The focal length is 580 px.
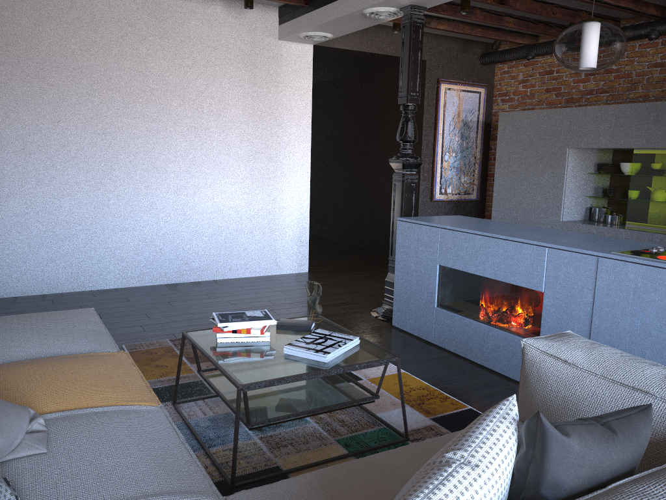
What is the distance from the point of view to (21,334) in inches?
108

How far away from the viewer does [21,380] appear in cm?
215

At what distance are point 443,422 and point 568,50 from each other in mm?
1983

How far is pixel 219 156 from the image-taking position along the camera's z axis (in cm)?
570

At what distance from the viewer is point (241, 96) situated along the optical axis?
572cm

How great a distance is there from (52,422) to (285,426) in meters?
1.15

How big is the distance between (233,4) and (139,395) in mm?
4473

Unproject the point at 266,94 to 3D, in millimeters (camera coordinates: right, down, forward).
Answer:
(-669, -1617, 5846)

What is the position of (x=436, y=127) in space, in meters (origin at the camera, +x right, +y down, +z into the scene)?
(1.24, -1.52, 6.95)

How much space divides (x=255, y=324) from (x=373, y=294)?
9.32 feet

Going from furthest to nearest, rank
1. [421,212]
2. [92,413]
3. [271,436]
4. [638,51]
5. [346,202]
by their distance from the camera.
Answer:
[346,202], [421,212], [638,51], [271,436], [92,413]

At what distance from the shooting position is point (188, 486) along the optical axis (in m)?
1.57

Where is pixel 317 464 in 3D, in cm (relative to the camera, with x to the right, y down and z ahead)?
(-7, 86, 236)

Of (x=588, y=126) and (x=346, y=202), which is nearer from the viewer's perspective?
(x=588, y=126)

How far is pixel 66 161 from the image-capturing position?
5026 millimetres

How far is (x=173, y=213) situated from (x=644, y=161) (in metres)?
4.44

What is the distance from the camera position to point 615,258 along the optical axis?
2773 millimetres

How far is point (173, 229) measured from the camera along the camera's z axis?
220 inches

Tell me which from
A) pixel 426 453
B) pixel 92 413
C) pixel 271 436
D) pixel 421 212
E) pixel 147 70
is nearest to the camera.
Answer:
pixel 426 453

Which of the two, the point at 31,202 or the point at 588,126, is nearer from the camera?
the point at 31,202

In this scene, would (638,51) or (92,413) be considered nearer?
(92,413)

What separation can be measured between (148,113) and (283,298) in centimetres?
210

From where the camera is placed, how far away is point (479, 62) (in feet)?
23.5
